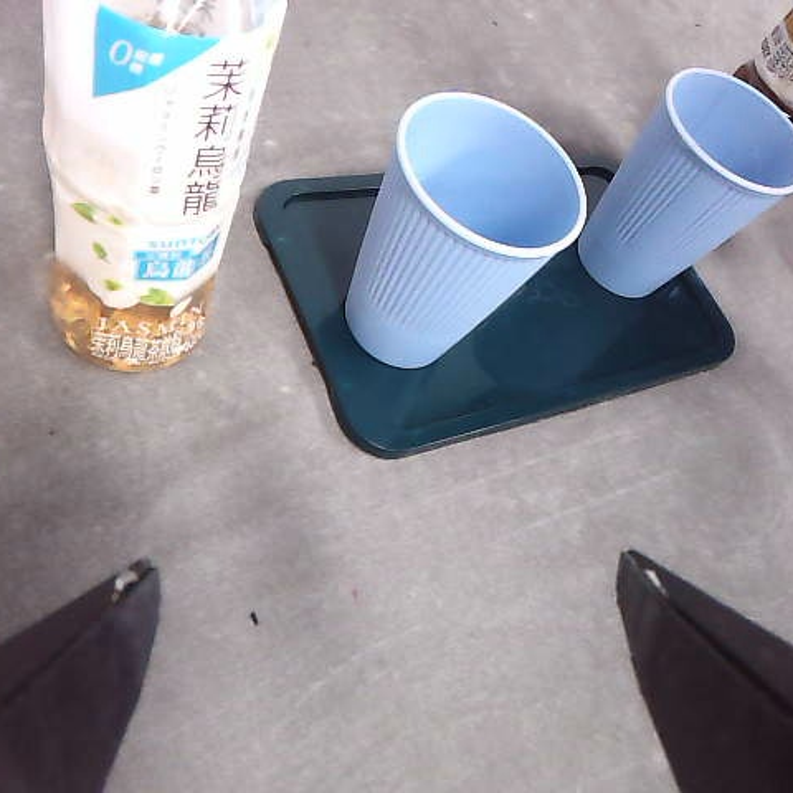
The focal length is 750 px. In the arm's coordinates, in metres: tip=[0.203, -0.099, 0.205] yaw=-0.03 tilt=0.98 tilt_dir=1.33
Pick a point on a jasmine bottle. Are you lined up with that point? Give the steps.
Jasmine bottle: at (157, 182)
Where the gripper would land, going straight down: (243, 757)
Error right in the picture ≈ -0.057 m
Error up in the picture ≈ 0.136 m
Picture right, in the arm's axes = (cos(yaw), sin(yaw)) = (cos(-0.03), sin(-0.03)) = (1.000, -0.030)
Picture up, in the arm's axes = (-sin(yaw), cos(yaw)) = (0.030, 1.000)
Move = error right × picture right + error up × picture up = -0.057 × (1.000, -0.030) + 0.136 × (0.030, 1.000) = (-0.053, 0.138) m
Goal = tip + move = (0.203, -0.099) + (-0.053, 0.138) = (0.150, 0.039) m
Distance to move = √((-0.053)² + 0.138²) = 0.148 m
Lined up (within 0.02 m)? 0.148 ≥ 0.02, so no
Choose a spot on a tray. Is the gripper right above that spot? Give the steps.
Tray: at (512, 398)
Where the gripper would land, going straight down: (243, 757)
Error right in the picture ≈ 0.118 m
Error up in the picture ≈ 0.168 m
Picture right, in the arm's axes = (cos(yaw), sin(yaw)) = (cos(-0.03), sin(-0.03)) = (1.000, -0.030)
Picture up, in the arm's axes = (-sin(yaw), cos(yaw)) = (0.030, 1.000)
Move = error right × picture right + error up × picture up = 0.118 × (1.000, -0.030) + 0.168 × (0.030, 1.000) = (0.123, 0.164) m
Goal = tip + move = (0.203, -0.099) + (0.123, 0.164) = (0.326, 0.065) m
Distance to move = √(0.123² + 0.164²) = 0.205 m
Lined up (within 0.02 m)? 0.205 ≥ 0.02, so no
